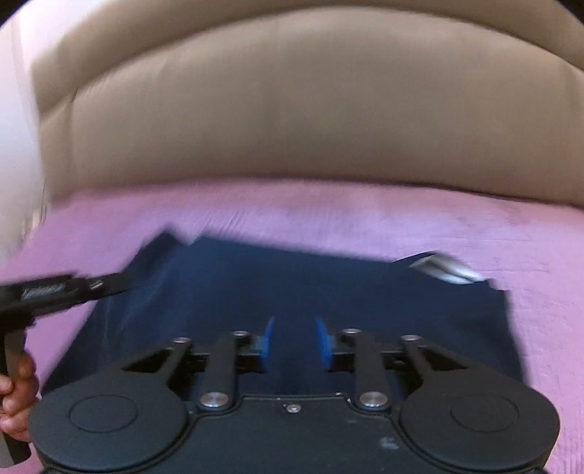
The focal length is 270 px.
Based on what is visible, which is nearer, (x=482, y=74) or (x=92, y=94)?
(x=482, y=74)

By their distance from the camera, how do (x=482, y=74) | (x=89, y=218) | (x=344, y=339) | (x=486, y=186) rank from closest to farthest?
(x=344, y=339) → (x=482, y=74) → (x=486, y=186) → (x=89, y=218)

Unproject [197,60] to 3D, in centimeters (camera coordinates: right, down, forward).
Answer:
(-19.1, -37.5, 39.6)

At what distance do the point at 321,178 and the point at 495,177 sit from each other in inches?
13.12

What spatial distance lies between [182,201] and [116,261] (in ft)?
0.62

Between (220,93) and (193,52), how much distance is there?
0.12m

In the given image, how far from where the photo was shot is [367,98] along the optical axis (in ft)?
1.23

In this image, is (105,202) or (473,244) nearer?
(473,244)

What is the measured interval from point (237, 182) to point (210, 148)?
0.09 meters

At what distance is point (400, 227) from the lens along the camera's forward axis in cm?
39.0

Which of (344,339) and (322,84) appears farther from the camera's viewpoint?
(322,84)

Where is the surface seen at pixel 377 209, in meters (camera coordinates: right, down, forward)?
(0.133, -0.076, 0.428)

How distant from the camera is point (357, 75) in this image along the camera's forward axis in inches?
14.13

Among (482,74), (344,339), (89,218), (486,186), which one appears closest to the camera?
(344,339)

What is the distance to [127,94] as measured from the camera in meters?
0.45

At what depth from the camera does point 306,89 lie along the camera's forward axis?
387 mm

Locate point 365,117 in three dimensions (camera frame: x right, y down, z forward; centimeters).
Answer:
(11.2, -22.5, 39.1)

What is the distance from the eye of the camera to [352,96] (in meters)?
0.38

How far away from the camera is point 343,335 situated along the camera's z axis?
98mm

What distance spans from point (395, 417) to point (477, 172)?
0.49m

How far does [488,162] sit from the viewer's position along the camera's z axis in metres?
0.37

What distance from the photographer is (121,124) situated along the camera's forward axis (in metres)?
0.48

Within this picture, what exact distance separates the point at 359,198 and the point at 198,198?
31.9 cm
